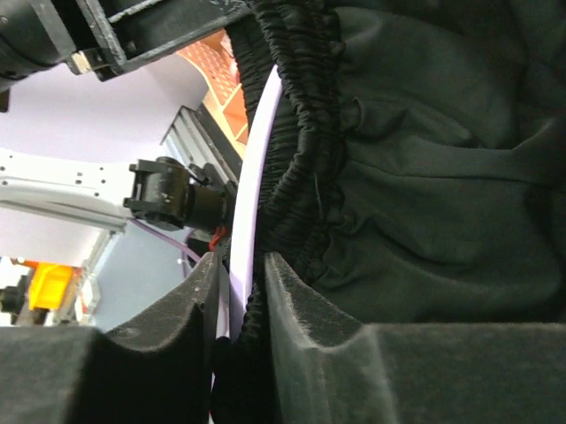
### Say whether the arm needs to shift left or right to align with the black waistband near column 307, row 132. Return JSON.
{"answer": "right"}

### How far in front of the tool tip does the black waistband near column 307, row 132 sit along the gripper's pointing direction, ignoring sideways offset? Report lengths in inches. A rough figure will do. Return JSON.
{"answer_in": 2}

